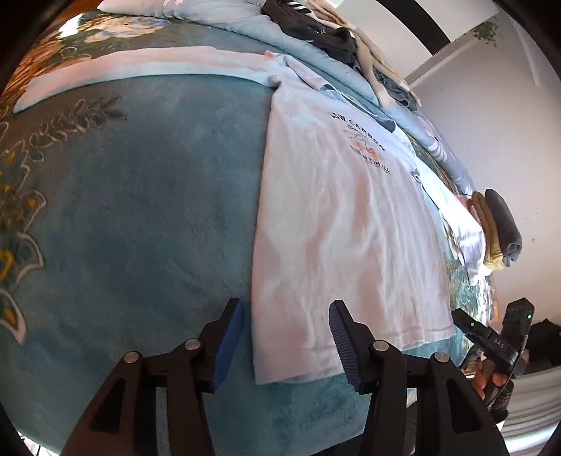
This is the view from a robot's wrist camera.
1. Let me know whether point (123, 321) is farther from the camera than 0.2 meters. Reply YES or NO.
NO
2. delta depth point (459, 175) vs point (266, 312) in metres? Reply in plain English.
It's 0.609 meters deeper.
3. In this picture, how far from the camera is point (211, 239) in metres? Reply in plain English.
Roughly 0.130 meters.
